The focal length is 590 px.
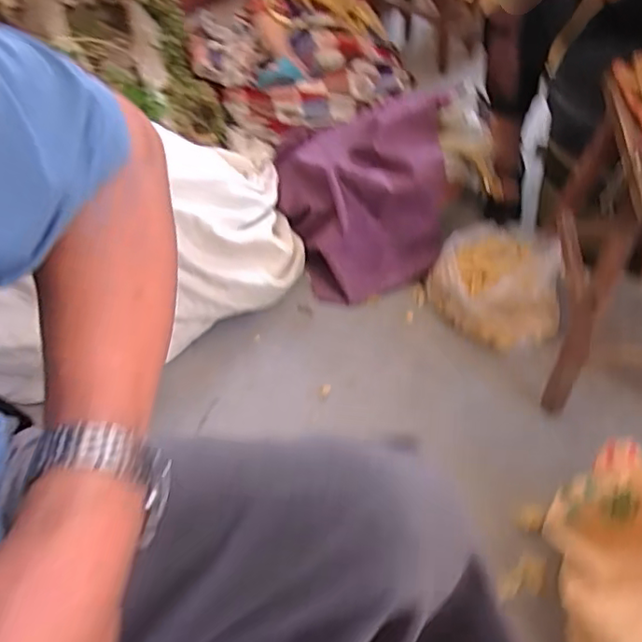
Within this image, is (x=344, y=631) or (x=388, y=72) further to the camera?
(x=388, y=72)

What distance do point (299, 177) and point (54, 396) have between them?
3.207 ft

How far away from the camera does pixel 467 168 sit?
1169 millimetres

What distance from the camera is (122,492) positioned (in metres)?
0.281

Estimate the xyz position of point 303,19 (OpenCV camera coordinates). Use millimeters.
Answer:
(-53, -940, 1758)

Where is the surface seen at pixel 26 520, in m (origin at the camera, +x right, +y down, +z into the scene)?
(-0.112, 0.075, 0.263)

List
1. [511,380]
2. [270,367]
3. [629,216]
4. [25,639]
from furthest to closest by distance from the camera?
[270,367], [511,380], [629,216], [25,639]

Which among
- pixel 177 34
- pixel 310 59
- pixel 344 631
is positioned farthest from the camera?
pixel 310 59

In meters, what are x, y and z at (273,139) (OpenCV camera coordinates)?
(-0.123, -0.496, 1.584)

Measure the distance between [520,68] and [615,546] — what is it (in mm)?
934

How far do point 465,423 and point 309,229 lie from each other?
505 mm

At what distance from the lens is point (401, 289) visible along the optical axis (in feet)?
3.778

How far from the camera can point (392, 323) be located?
3.694 ft

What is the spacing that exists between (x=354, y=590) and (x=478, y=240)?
854 millimetres

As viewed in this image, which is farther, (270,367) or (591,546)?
(270,367)

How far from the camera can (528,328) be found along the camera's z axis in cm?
101.4

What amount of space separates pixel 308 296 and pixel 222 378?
0.218 meters

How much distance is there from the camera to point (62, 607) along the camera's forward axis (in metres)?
0.260

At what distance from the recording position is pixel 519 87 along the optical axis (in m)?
1.192

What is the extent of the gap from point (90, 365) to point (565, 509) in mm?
595

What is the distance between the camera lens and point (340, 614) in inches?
14.34

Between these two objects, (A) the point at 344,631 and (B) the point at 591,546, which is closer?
(A) the point at 344,631

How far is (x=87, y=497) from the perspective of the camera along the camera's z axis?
0.888 feet
